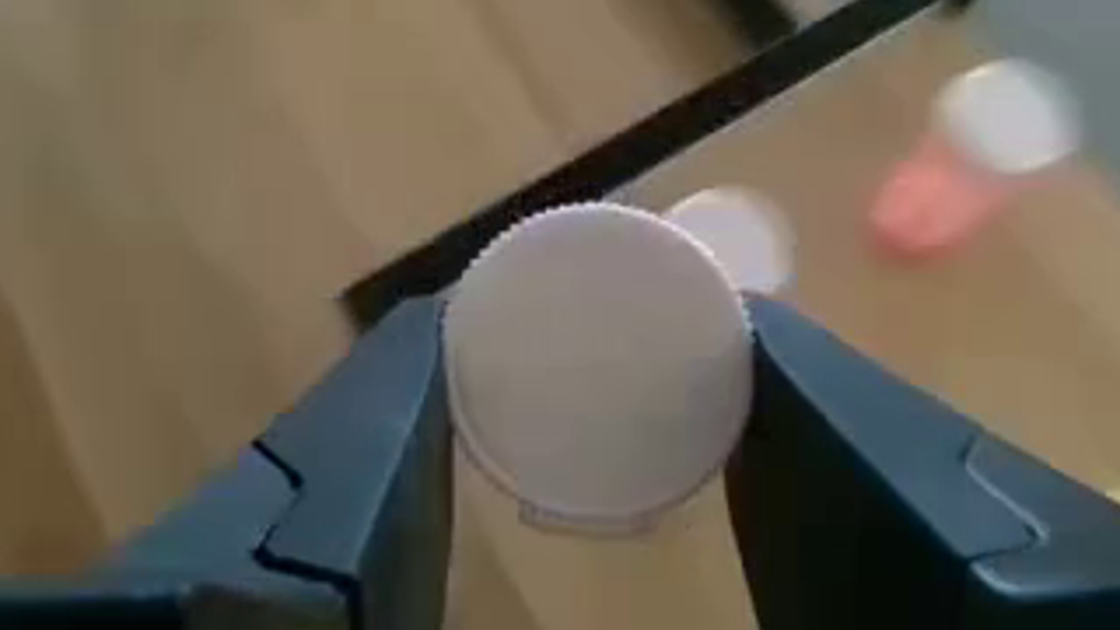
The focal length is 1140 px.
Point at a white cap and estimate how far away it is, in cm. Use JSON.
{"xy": [596, 323], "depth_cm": 9.6}
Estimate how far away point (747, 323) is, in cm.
9.5
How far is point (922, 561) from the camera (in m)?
0.06
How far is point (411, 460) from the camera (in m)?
0.07
